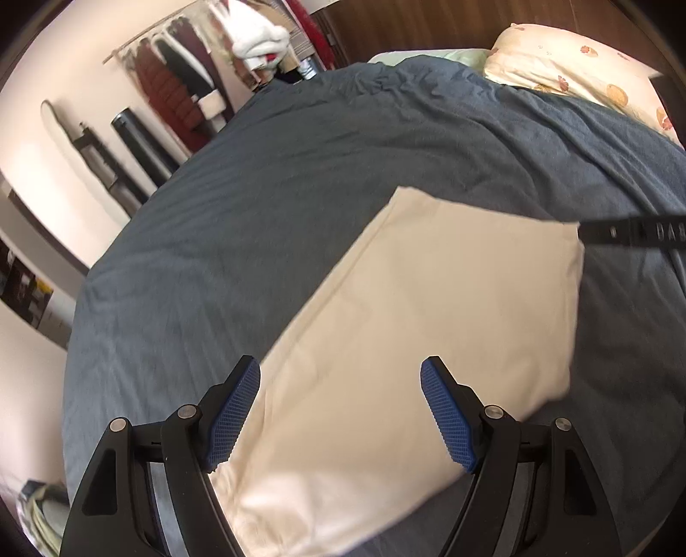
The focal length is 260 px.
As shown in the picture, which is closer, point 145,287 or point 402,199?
point 402,199

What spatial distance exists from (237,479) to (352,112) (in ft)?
2.428

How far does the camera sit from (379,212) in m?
0.313

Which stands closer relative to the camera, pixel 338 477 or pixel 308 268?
pixel 338 477

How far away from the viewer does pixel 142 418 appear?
0.268 meters

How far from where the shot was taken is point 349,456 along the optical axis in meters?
0.169

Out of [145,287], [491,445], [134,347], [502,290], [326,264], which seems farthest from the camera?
[145,287]

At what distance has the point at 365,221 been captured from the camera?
0.313 m

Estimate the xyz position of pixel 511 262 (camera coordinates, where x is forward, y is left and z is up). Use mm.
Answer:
(206, -159, 27)

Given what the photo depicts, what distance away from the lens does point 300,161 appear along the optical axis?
47.7cm

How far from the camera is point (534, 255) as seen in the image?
0.644 ft

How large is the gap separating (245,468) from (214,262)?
31.2 centimetres

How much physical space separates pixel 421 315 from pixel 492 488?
0.597ft

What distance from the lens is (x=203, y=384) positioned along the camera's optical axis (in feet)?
0.860

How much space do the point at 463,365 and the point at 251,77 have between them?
57.31 inches

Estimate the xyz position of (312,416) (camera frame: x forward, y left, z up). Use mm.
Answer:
(199, 23, -103)

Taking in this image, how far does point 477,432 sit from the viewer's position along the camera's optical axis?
0.064m

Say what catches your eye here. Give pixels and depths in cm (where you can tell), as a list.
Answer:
- bed [266,206]: 42.2 cm
- floral pillow [579,64]
